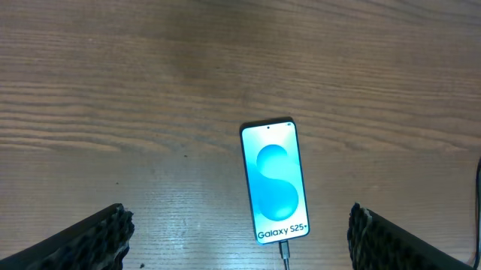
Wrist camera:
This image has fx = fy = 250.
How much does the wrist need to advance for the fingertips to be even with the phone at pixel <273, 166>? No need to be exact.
Roughly 8 inches.
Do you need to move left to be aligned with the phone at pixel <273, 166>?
Nope
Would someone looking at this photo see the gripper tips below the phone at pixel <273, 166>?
Yep.
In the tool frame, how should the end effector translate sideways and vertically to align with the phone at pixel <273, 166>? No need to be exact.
2 inches right; 4 inches down.
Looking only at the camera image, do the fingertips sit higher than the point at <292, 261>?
Yep.
